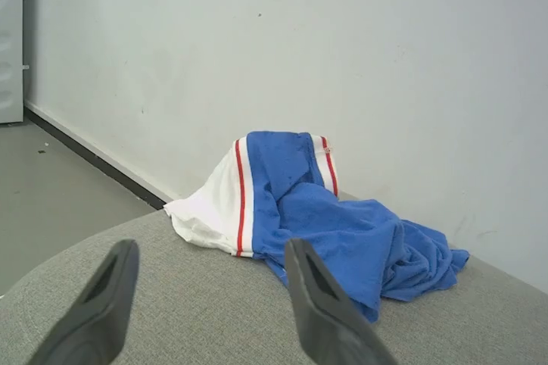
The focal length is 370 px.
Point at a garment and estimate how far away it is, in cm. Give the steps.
Position in the image: (266, 201)
Opposite edges: (213, 170), (455, 278)
Apparent size = √((455 - 213)² + (278 - 170)²) = 265 px
True size ≈ 28.3 cm
Depth = focal length × true size / apparent size = 370 × 28.3 / 265 = 39.5 cm
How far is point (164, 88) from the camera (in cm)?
101.5
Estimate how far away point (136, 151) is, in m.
1.165
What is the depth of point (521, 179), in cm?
56.4
